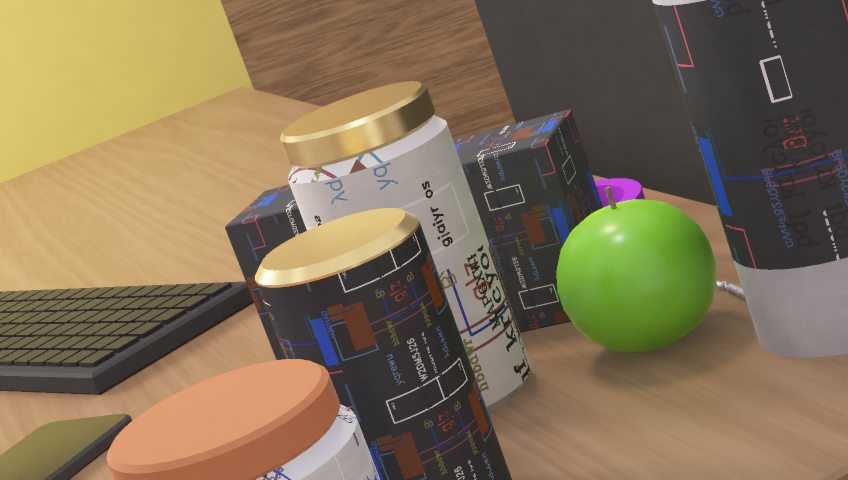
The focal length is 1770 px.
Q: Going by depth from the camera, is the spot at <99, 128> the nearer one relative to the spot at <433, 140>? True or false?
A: False
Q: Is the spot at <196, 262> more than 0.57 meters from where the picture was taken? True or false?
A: True
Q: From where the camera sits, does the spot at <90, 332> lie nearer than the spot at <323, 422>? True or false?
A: False
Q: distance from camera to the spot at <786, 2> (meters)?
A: Close to 0.677 meters.
